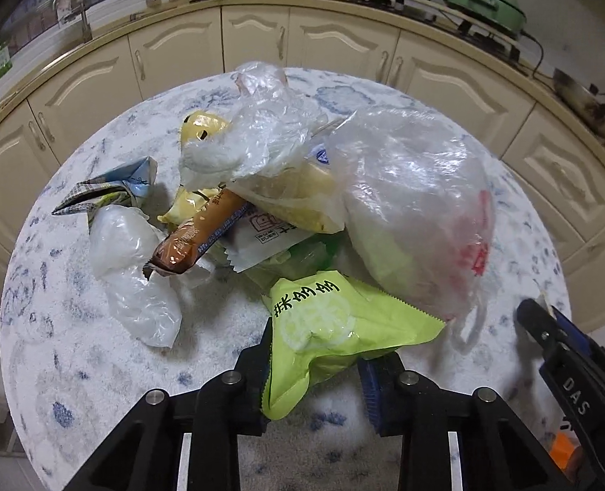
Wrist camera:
<question>Which is at less depth: point x=272, y=365 or the folded blue wrapper at pixel x=107, y=185?
(a) the folded blue wrapper at pixel x=107, y=185
(b) point x=272, y=365</question>
<answer>b</answer>
<question>At what distance from the camera does the brown bar wrapper at pixel x=197, y=235 appear?
(a) 52 mm
(b) 235 mm
(c) 502 mm
(d) 110 mm</question>
<answer>d</answer>
<question>How far would I have to move to get from the folded blue wrapper at pixel x=107, y=185 to the lime-green snack bag at pixel x=333, y=329 in a straight line?
(a) 96 mm
(b) 145 mm</question>
<answer>b</answer>
<question>Give me the depth of the lime-green snack bag at pixel x=333, y=329.
(a) 87 mm
(b) 127 mm</question>
<answer>a</answer>
<question>Quick check: how far is point x=203, y=126 from the brown bar wrapper at pixel x=197, y=235?
(a) 136 mm
(b) 69 mm
(c) 35 mm
(d) 18 mm</question>
<answer>b</answer>
<question>Is point x=353, y=391 nearer the camera than point x=469, y=238, or is it the reverse?
(a) point x=469, y=238
(b) point x=353, y=391</question>
<answer>a</answer>
<question>Which of the two, point x=203, y=126 or point x=124, y=103, is further from the camera?
(a) point x=203, y=126
(b) point x=124, y=103</question>
<answer>b</answer>
